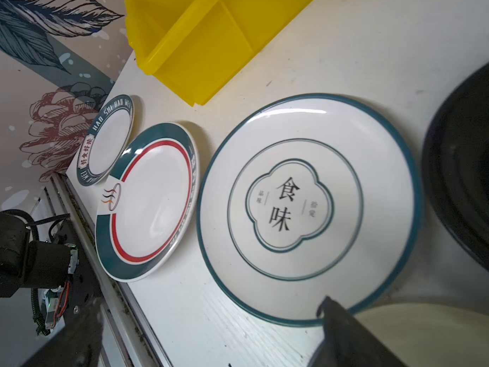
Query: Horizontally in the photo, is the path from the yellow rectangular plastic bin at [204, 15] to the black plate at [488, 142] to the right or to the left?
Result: right
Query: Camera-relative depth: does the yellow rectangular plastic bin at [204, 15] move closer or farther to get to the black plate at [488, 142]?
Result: closer
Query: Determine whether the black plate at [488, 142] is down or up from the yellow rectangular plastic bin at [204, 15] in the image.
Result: down
